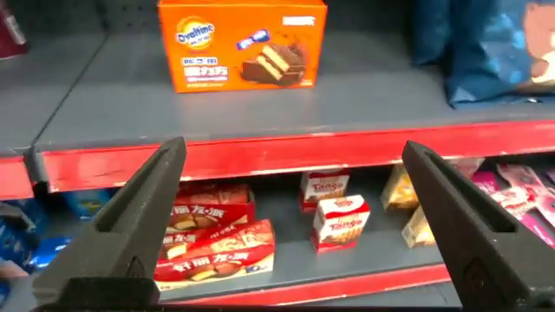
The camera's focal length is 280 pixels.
What's the depth to the orange box located at (241,43), in mm? Leave out the unit.
325

Please tell me the depth of point (434,170) as seen from the camera. [mm] Leave out the unit.
101

Give the depth of point (252,53) relative to the camera. [mm] Leave out the unit.
335

For this image, determine the depth of point (32,147). [mm] Leave out the unit.
276

